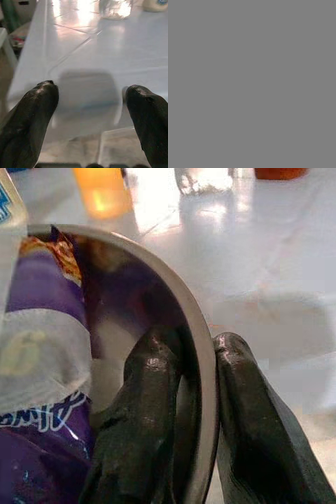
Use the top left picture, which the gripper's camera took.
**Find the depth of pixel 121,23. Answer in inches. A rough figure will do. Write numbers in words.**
nine inches

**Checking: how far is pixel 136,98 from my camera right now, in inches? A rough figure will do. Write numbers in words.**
three inches

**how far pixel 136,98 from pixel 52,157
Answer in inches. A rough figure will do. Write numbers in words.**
thirty-two inches

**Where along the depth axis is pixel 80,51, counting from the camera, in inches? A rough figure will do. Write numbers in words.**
six inches

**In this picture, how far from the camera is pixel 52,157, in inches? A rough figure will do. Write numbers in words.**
thirty inches

